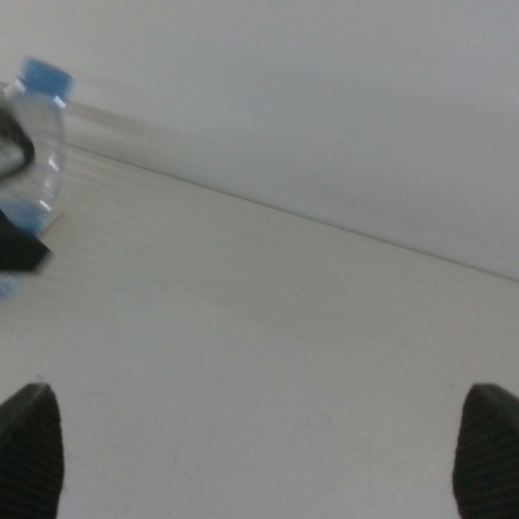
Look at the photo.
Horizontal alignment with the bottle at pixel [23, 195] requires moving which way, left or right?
Left.
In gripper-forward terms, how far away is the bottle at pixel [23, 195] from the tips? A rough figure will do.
304 millimeters.
